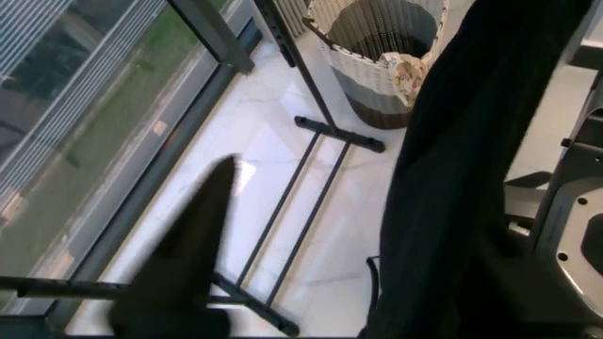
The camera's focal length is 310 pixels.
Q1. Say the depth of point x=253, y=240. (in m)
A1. 1.20

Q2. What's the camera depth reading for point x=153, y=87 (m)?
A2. 1.35

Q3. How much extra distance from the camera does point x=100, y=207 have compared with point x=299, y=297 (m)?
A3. 0.28

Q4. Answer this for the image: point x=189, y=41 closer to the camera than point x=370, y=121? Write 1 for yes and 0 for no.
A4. 0

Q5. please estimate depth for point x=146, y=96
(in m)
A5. 1.34

